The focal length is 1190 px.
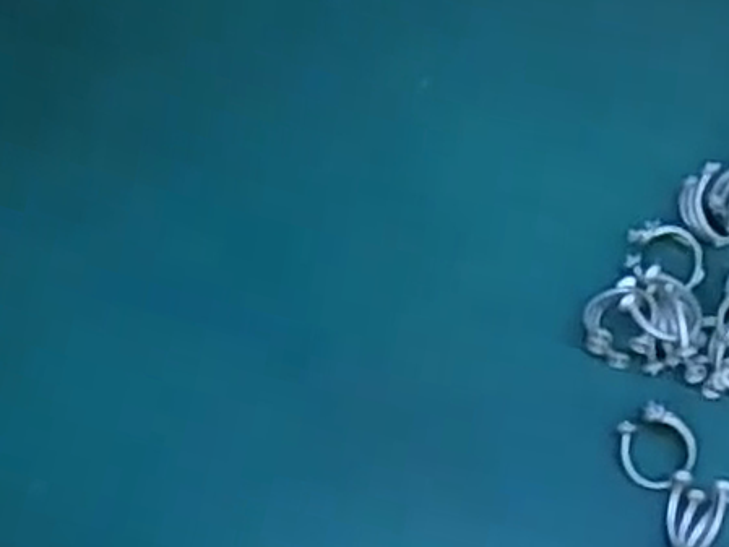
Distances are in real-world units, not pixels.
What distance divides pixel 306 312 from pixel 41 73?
4.56 inches

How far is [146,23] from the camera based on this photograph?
39.1 cm

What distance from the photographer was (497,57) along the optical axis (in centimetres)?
37.7

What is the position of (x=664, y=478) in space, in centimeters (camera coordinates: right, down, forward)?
(8.3, 5.7, 32.4)

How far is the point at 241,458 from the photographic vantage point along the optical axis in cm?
33.6

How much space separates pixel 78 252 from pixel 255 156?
0.060 metres

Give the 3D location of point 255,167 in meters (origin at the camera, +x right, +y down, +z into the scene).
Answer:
(-0.033, -0.032, 0.367)

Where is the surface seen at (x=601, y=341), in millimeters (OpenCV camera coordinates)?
(68, 19, 337)

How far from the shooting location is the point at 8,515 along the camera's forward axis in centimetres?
33.8

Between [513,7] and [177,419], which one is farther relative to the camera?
[513,7]

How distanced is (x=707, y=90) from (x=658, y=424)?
0.378 feet

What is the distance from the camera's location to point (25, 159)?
375mm

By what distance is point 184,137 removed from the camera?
372 millimetres

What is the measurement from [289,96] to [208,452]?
112mm

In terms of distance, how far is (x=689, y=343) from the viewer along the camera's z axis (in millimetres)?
331

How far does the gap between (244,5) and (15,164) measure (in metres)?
0.086

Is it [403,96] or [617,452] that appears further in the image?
[403,96]

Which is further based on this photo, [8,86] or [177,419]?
[8,86]

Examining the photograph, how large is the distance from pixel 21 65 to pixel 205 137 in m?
0.065

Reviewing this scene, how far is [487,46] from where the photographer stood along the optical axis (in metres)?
0.378

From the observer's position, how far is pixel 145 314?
14.02 inches
